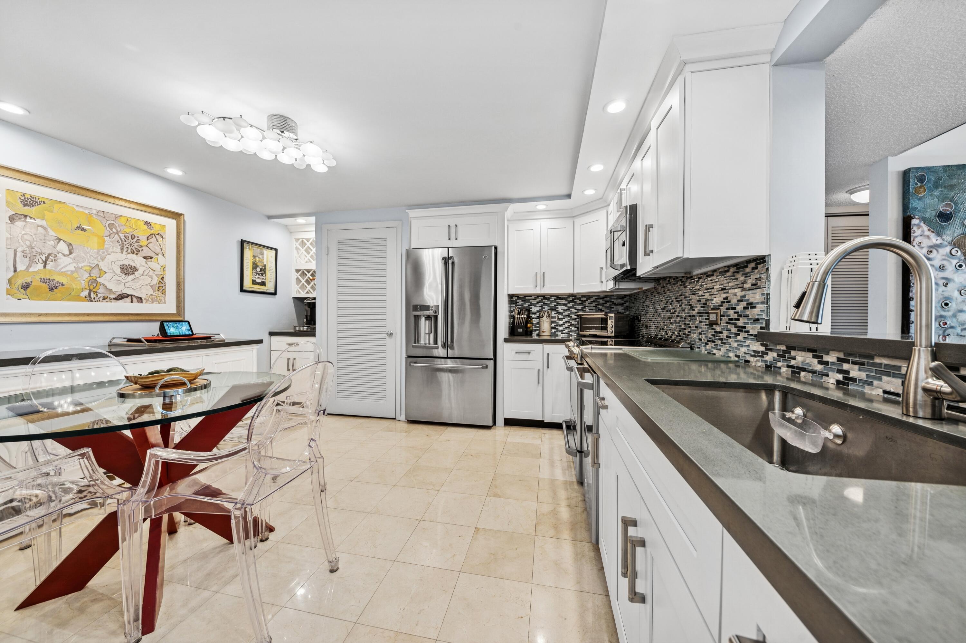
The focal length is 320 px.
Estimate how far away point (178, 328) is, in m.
2.529
